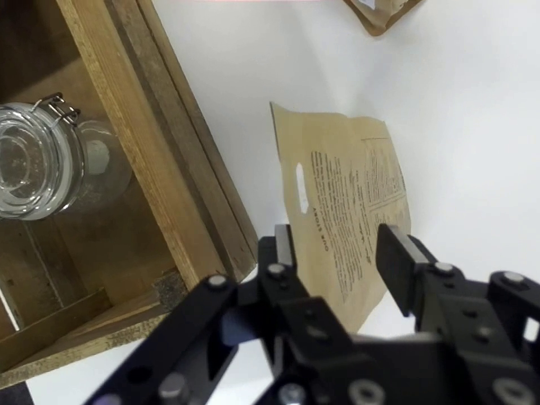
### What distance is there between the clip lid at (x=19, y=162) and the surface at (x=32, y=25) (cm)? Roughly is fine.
19 centimetres

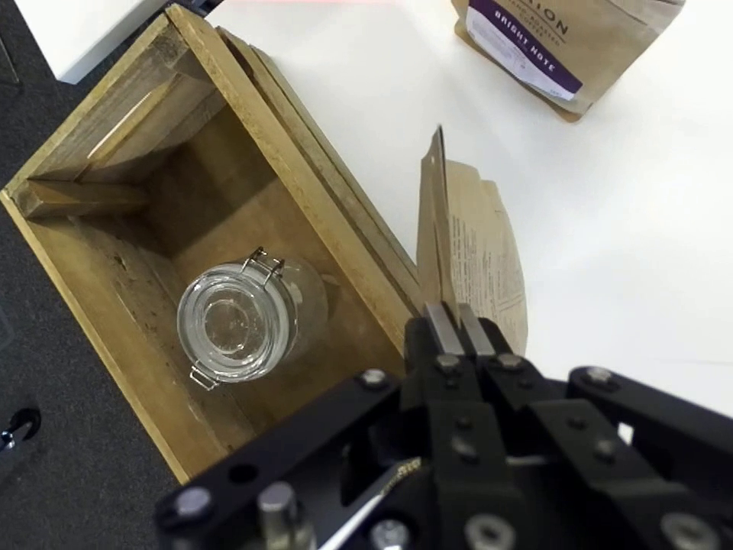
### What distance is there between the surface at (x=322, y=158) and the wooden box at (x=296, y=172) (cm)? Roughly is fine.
8 centimetres

